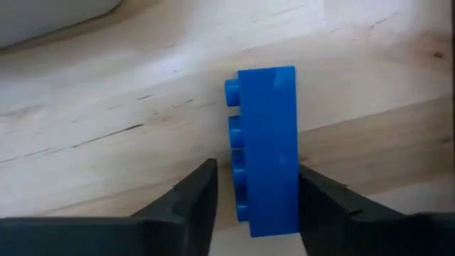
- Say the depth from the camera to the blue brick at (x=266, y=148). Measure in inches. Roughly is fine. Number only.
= 3
